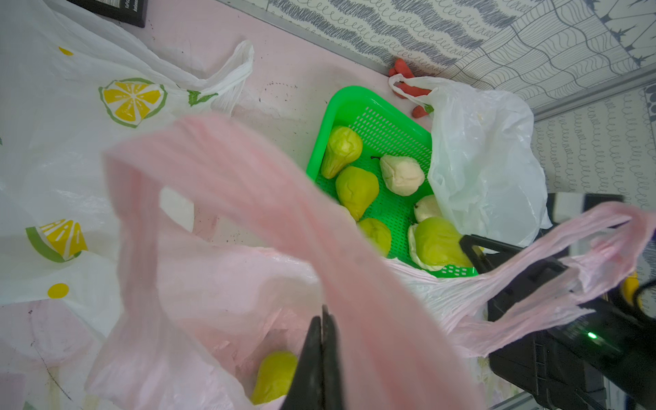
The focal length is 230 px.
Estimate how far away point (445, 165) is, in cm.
40.4
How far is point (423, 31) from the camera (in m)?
0.45
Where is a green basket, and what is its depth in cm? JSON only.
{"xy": [390, 134], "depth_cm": 41.6}
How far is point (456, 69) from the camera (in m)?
0.54
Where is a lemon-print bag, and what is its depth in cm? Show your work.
Location: (90, 90)
Edge pixels: (67, 304), (128, 33)
Size in the image = sqrt((128 - 67)^2 + (304 - 33)^2) = 278 px
Physical size ≈ 28.0 cm
Depth = focal length * physical size / size in the image = 230 * 28.0 / 278 = 23.2 cm
